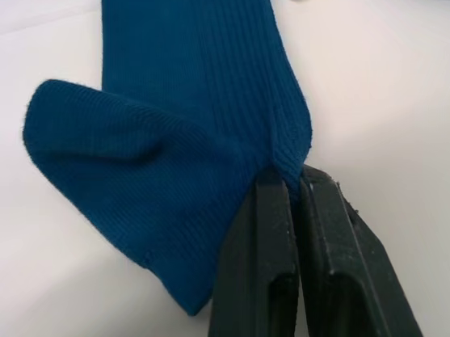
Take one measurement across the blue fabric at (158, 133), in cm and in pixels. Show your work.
Physical size ≈ 9.8 cm
Opposite edges: (84, 215), (272, 9)
Apparent size = sqrt((272 - 84)^2 + (215 - 9)^2) = 279 px
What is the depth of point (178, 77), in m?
0.121
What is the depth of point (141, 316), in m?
0.082
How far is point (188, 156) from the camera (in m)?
0.097
